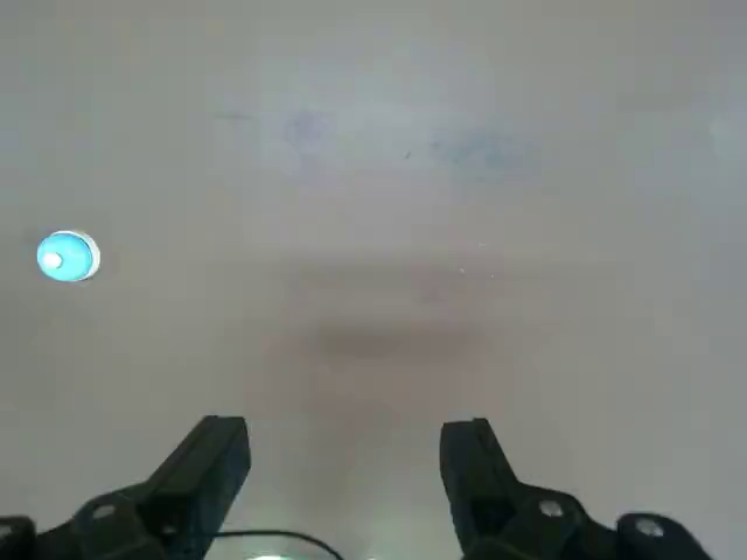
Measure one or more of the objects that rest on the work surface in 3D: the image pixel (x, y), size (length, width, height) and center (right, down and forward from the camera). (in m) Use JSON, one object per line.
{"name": "blue and white bottle", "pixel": [69, 256], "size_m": [0.059, 0.053, 0.038], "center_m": [-0.367, -0.029, 0.546]}

